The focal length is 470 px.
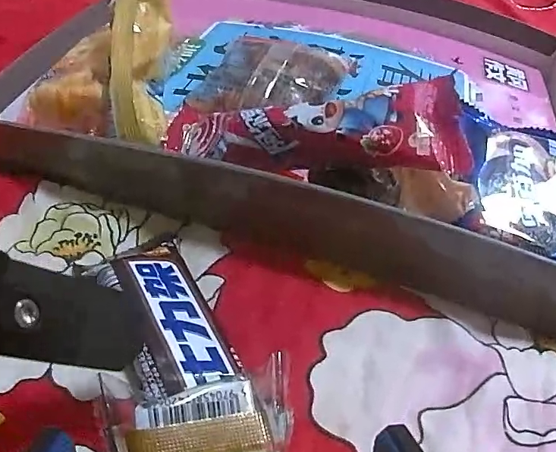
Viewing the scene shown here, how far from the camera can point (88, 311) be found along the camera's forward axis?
8.8 centimetres

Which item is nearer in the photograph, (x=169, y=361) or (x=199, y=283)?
(x=169, y=361)

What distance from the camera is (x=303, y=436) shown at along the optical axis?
0.130 meters

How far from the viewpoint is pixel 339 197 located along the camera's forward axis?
14.9cm

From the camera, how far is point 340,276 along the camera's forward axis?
17.0cm

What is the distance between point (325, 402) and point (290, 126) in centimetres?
9.0

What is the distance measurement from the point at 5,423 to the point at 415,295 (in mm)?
149

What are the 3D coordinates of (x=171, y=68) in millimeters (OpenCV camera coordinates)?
(-57, -90, 247)

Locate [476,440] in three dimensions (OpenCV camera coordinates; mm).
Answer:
(65, 65, 127)

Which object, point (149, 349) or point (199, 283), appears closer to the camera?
point (149, 349)

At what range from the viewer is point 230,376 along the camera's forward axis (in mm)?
134

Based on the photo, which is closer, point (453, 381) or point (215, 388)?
point (215, 388)

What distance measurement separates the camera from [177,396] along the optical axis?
10.7 cm

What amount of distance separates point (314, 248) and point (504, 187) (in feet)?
0.249

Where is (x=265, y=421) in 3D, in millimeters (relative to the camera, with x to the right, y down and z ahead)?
(-3, 50, 112)

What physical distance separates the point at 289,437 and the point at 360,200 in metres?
0.076

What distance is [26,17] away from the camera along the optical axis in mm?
315

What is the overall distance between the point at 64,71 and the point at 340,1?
20.6 cm

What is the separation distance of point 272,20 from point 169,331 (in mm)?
245

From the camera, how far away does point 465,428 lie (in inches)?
5.14

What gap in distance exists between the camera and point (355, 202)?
0.148 metres

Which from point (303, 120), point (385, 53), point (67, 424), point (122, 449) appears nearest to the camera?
point (122, 449)

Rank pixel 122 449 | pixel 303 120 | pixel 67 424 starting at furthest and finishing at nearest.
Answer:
1. pixel 303 120
2. pixel 67 424
3. pixel 122 449
